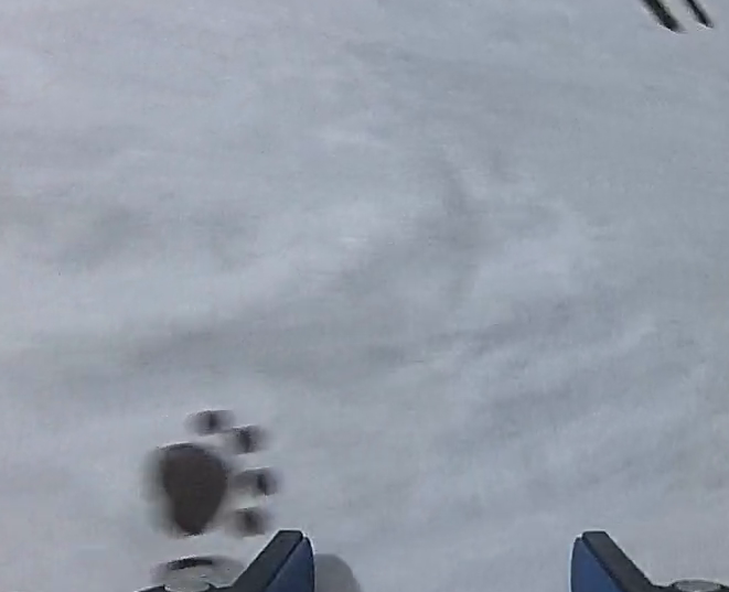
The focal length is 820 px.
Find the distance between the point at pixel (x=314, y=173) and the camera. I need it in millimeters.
233
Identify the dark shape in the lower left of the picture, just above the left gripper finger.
It is a dark paw print design.
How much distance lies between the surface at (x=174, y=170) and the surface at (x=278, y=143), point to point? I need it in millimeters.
31
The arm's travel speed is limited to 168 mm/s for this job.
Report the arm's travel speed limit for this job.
The arm's travel speed limit is 168 mm/s.
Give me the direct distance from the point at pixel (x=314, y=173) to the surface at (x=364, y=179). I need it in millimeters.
14
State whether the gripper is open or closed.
The gripper is open.
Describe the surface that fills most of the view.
Soft, pale grey fabric
